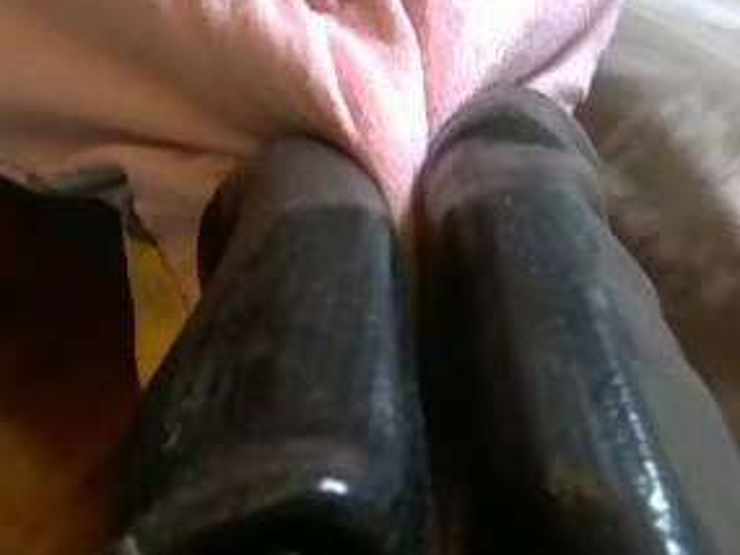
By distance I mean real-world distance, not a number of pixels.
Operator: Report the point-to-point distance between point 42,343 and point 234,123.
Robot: about 0.767 m
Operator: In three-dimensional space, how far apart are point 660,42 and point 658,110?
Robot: about 0.030 m
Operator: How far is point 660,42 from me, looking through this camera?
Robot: about 0.425 m
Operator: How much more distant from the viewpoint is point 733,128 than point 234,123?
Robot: about 0.325 m
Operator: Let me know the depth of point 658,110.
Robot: about 0.418 m
